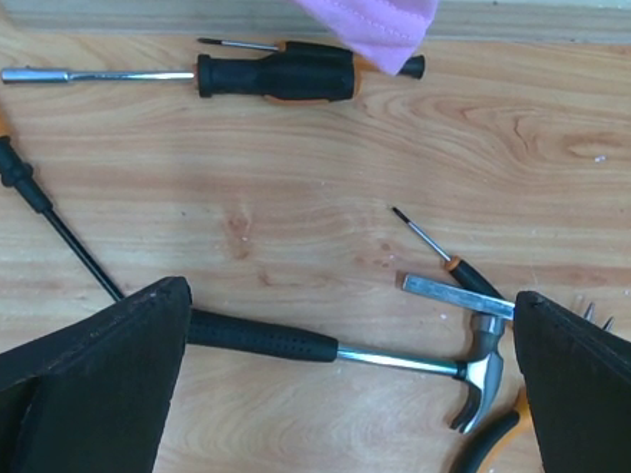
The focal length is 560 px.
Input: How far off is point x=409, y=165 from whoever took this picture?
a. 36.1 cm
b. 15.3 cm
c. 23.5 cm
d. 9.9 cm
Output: a
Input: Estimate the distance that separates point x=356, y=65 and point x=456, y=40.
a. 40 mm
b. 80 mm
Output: b
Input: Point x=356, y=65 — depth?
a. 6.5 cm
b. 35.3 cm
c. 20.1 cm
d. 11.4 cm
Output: b
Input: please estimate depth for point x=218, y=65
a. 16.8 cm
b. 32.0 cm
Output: b
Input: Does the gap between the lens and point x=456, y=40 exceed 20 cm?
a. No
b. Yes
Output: b
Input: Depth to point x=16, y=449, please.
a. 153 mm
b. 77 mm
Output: b
